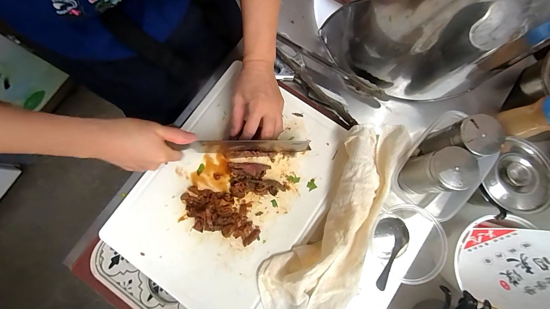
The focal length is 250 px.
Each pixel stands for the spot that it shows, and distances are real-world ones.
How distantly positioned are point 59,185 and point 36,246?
0.306 meters

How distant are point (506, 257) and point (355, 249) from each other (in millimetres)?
280

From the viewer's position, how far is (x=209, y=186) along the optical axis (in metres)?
0.432

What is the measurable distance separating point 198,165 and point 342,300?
327 mm

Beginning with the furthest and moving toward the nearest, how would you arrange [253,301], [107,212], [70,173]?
[70,173] > [107,212] > [253,301]

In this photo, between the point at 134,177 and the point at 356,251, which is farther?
the point at 134,177

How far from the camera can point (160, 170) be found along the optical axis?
439 millimetres

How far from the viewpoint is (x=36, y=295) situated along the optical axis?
3.857 ft

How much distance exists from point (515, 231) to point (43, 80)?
1.538 m

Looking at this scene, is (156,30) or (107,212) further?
(107,212)

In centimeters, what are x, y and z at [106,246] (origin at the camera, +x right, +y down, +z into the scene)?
(-29.7, 16.2, 43.4)

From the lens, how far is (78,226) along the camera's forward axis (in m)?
1.242

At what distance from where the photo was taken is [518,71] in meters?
0.499

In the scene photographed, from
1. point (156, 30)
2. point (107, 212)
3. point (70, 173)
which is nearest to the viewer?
point (156, 30)

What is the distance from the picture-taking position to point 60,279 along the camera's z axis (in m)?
1.179

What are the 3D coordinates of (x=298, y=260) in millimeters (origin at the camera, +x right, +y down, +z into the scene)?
(38, 172, 398)

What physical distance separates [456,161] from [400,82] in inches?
7.82

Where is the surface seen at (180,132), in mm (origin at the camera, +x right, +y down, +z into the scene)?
(-136, -31, 353)

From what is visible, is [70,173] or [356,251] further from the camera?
[70,173]

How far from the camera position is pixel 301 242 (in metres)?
0.418

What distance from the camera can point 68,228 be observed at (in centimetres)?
125.1

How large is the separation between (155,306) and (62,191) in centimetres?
126.8

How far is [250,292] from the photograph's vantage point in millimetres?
400
